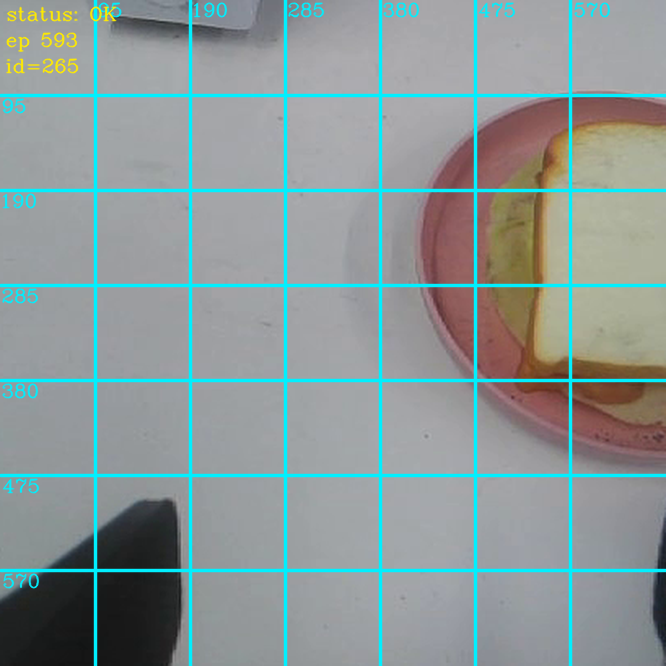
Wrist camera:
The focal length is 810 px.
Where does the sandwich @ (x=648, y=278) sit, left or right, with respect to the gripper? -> right
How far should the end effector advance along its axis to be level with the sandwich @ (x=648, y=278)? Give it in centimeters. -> ~25.6cm
